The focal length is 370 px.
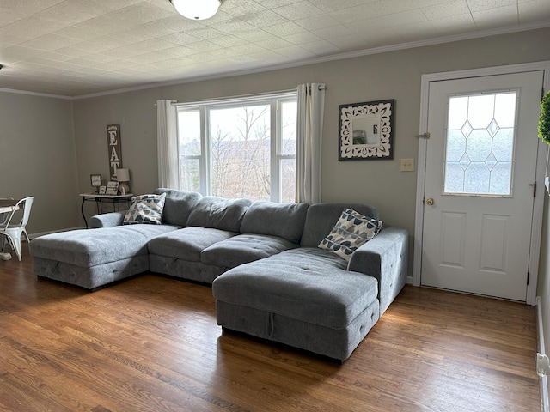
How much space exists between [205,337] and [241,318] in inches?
11.9

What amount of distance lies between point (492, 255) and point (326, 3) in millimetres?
2534

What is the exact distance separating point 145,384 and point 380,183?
2.77 m

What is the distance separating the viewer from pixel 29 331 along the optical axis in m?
2.77

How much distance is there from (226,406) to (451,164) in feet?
9.14

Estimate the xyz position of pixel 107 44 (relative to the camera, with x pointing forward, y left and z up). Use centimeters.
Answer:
(341, 153, 148)

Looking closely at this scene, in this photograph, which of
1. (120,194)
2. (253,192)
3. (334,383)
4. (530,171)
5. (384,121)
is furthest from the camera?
(120,194)

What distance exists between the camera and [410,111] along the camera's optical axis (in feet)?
11.7

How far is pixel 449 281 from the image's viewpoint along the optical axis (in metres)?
3.54

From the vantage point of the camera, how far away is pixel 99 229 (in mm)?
4238

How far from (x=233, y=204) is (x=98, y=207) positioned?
3.13 metres

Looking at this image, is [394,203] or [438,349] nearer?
[438,349]

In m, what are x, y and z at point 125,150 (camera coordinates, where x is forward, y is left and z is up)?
(5.89, 2.37, 0.88)

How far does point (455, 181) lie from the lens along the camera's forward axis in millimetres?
3424

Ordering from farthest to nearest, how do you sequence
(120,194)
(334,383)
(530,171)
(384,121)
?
(120,194) → (384,121) → (530,171) → (334,383)

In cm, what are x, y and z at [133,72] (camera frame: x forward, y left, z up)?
(461, 174, 165)

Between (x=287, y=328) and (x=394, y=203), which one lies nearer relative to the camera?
(x=287, y=328)

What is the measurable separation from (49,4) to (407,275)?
3718 mm

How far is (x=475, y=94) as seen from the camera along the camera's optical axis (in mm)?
3266

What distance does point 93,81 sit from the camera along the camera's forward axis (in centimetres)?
517

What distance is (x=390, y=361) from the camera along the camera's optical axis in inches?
92.3

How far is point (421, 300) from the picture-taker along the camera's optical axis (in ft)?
10.9

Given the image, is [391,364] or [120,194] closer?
[391,364]
